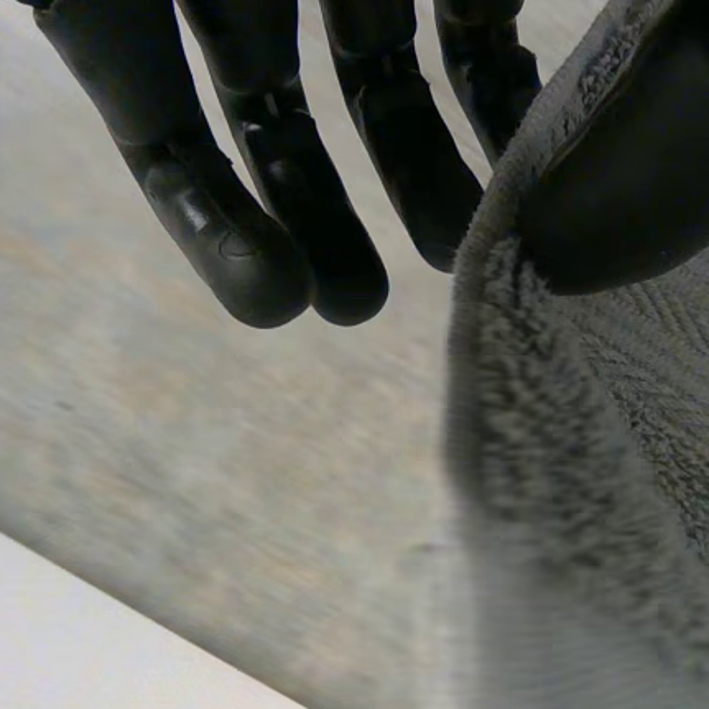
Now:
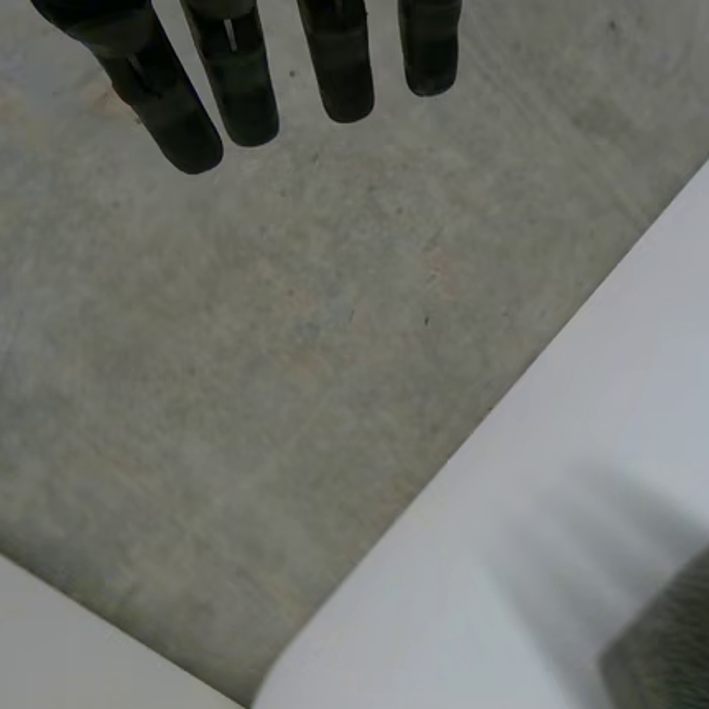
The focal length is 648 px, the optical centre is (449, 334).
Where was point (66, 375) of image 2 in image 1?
[239, 496]
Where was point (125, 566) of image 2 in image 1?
[301, 651]
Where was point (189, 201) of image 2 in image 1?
[317, 342]
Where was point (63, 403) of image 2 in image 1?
[239, 519]
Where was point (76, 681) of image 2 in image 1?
out of view
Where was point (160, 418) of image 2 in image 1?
[314, 520]
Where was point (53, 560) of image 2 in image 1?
[244, 652]
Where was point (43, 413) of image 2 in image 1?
[224, 529]
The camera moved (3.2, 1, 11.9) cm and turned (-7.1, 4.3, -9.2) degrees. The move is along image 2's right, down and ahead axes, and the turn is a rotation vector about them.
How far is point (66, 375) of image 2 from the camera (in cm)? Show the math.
Match in image 1: (239, 496)
Lens distortion: small
Corrected for the turn = (239, 496) rotated by (7.1, -4.3, 9.2) degrees = (172, 377)
Parallax in x = 172 − 66 = 106 px
Pixels from centre = 172 − 449 = -277 px
Depth = (focal length × move right − pixels from centre × move ahead) / parallax = (648 × 3.2 − (-277) × 11.9) / 106 = (2073.6 − (-3296.3)) / 106 = 5369.9 / 106 = 50.7 cm
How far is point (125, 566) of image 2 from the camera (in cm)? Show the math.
Match in image 1: (301, 651)
Lens distortion: small
Corrected for the turn = (301, 651) rotated by (7.1, -4.3, 9.2) degrees = (216, 533)
Parallax in x = 216 − 125 = 91 px
Pixels from centre = 216 − 449 = -233 px
Depth = (focal length × move right − pixels from centre × move ahead) / parallax = (648 × 3.2 − (-233) × 11.9) / 91 = (2073.6 − (-2772.7)) / 91 = 4846.3 / 91 = 53.3 cm
